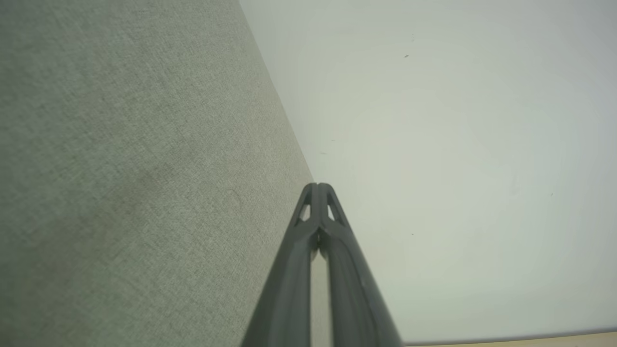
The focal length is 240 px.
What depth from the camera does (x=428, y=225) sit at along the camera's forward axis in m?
0.758

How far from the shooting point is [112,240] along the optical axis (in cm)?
11.5

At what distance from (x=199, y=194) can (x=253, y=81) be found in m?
0.199

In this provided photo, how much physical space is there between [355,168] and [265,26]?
41.1cm

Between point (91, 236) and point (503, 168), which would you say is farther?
point (503, 168)

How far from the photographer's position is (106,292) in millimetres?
109

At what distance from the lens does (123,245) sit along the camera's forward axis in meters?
0.120

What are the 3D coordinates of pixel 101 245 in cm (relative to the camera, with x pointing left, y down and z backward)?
(10.3, 3.1, -11.0)

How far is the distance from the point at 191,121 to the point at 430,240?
0.831 meters

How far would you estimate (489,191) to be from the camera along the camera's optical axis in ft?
2.149

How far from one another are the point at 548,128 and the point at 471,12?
1.074ft

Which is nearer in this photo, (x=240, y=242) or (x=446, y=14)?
(x=240, y=242)

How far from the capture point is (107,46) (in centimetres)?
12.7

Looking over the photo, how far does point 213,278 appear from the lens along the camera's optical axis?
17.1 cm

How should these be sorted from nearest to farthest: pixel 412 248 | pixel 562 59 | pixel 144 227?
pixel 144 227
pixel 562 59
pixel 412 248

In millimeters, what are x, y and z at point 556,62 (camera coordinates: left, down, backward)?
(-493, -241, -437)

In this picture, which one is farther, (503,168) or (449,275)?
(449,275)

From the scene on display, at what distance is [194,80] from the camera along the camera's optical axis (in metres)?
0.190

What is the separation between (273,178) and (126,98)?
180 mm

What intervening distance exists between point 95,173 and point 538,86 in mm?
721

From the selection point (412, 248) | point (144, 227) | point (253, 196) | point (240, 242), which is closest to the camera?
point (144, 227)

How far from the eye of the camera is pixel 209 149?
0.191m

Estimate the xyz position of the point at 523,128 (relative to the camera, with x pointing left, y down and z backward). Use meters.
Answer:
(-0.515, -0.132, -0.543)
